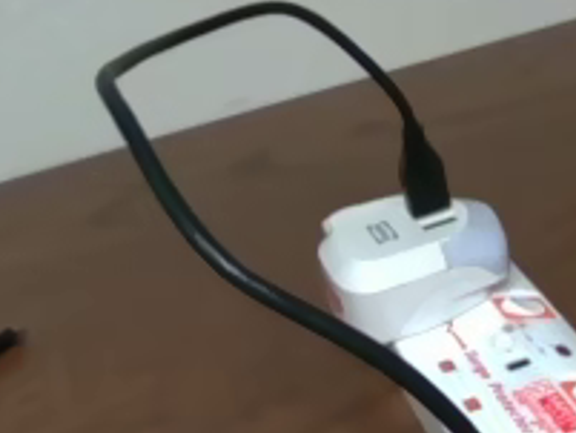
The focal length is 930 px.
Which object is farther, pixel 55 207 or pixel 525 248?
pixel 55 207

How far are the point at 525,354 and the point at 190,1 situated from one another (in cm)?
35.2

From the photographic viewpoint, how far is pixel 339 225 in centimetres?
37.2

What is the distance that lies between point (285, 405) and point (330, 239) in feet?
0.22

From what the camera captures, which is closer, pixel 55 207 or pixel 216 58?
pixel 55 207

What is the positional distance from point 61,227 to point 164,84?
0.430 feet

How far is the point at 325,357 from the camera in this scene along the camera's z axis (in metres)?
0.39

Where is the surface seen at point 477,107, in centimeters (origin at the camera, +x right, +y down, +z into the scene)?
(11.2, -6.5, 56.1)

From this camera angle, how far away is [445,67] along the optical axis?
622 mm

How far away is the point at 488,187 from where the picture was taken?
0.48 metres

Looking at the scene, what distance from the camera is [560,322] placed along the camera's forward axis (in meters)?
0.35

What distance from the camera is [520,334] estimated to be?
0.34 m

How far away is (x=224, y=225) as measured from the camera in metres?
0.50

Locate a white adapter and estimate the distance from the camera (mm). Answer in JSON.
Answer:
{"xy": [411, 245], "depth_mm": 345}

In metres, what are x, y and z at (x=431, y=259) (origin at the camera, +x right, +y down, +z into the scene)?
(0.052, 0.016, 0.343)

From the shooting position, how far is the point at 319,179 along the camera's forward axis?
525 millimetres

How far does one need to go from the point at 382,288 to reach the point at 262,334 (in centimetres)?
8.5

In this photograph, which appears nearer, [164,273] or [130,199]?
[164,273]
